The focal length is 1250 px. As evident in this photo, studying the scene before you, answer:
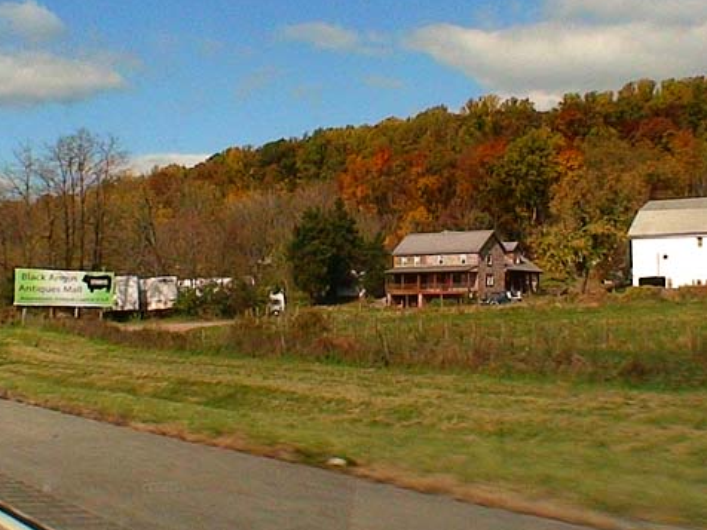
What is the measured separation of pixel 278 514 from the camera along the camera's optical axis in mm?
10540

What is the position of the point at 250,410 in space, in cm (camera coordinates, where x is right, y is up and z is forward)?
(-188, -267, 2327)

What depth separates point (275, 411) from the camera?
2279 cm

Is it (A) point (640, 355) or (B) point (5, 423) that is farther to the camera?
(A) point (640, 355)

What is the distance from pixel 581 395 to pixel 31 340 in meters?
32.5

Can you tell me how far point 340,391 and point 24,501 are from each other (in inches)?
588

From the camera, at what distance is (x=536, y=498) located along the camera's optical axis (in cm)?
1139

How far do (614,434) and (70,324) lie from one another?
43436mm

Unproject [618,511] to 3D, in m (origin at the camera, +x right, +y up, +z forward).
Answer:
(2.27, -2.11, 10.65)

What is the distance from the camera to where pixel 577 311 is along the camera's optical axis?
6146cm

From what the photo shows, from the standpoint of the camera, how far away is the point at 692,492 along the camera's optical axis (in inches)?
462

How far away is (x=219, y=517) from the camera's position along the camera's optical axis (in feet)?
34.4

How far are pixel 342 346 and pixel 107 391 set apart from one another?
1056 cm

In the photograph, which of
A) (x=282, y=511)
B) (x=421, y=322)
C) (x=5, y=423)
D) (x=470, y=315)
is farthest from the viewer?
(x=470, y=315)

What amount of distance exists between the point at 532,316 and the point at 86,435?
133 feet

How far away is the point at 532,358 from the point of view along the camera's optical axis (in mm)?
30111

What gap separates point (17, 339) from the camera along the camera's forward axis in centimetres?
5253

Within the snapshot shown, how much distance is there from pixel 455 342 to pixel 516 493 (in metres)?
22.1

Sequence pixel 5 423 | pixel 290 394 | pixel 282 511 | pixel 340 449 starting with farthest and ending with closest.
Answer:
pixel 290 394 → pixel 5 423 → pixel 340 449 → pixel 282 511

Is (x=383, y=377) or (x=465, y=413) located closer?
(x=465, y=413)

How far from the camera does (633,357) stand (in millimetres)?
28048

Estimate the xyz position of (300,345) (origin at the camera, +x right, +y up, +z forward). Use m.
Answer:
(-1.62, -2.49, 39.26)

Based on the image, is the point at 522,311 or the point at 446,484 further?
the point at 522,311
